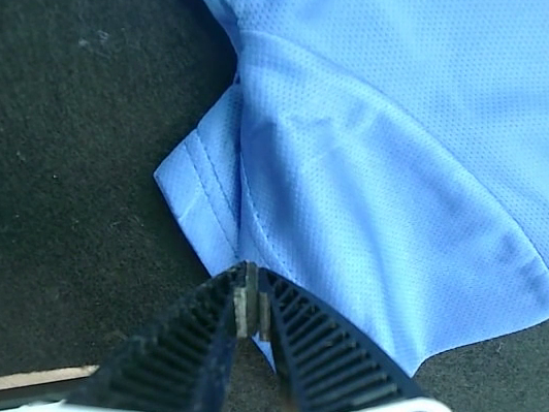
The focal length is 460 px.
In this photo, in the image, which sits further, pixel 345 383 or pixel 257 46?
pixel 257 46

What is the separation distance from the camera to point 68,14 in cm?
13.6

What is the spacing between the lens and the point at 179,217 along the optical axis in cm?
14.7

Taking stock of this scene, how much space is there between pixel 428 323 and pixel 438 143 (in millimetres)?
67

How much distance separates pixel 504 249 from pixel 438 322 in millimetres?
35

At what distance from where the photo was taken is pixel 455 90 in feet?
0.457

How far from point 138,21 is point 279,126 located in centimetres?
5.2

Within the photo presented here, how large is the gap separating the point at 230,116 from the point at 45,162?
6.1 cm

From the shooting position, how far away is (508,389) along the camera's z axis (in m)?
0.182

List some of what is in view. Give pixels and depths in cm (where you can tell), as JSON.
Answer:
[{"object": "blue mesh-knit shirt", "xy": [390, 117]}, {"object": "black cloth-covered desk", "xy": [51, 158], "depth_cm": 14.9}]

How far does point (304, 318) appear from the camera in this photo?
0.351 ft

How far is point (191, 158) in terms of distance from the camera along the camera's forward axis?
0.144 m

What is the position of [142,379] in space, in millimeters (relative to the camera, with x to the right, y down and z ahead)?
(-25, 32, 88)

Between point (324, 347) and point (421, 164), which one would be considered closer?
point (324, 347)

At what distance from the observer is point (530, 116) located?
0.469 ft

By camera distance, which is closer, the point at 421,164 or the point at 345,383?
the point at 345,383

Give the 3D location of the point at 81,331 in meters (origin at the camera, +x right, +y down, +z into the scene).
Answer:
(-0.070, 0.045, 0.170)

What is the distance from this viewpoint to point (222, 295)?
116 mm
